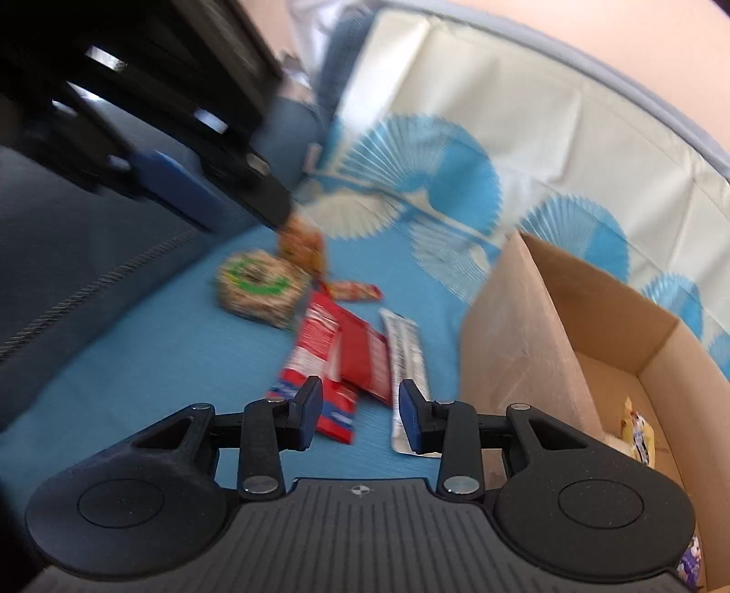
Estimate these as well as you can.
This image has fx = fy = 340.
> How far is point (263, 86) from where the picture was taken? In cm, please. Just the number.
6.3
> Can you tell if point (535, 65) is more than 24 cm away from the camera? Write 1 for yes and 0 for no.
1
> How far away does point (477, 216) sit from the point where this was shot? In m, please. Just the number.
0.507
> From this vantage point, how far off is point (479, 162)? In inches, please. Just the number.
19.6
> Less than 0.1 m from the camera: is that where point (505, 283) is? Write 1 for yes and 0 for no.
0
